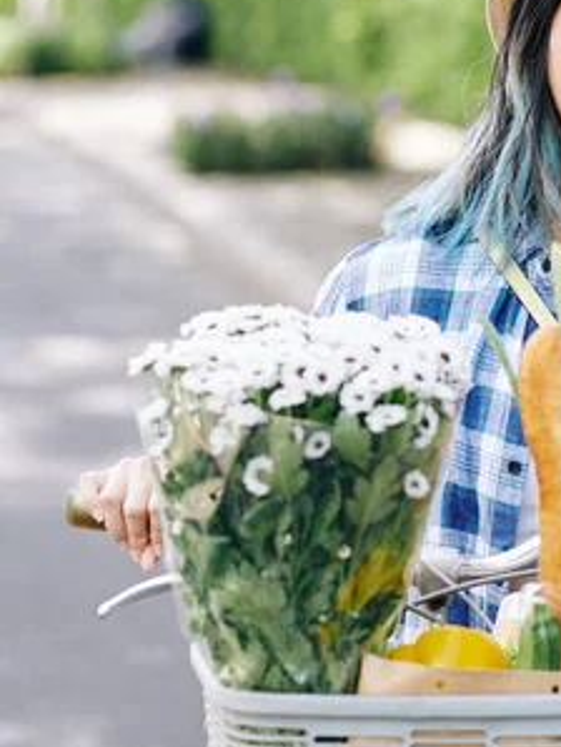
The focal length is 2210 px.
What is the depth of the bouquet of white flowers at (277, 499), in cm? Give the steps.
Opposite edges: (290, 307), (290, 693)
True size ≈ 27.8 cm
Apparent size = 693 - 307 = 386 px
Distance from the camera = focal length · true size / apparent size = 2210 · 27.8 / 386 = 159.2 cm
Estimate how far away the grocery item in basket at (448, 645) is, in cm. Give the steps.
Opposite edges: (390, 651), (509, 661)
True size ≈ 9.0 cm
Apparent size = √((509 - 390)² + (661 - 651)²) = 119 px
Distance from the camera = focal length · true size / apparent size = 2210 · 9.0 / 119 = 167.1 cm
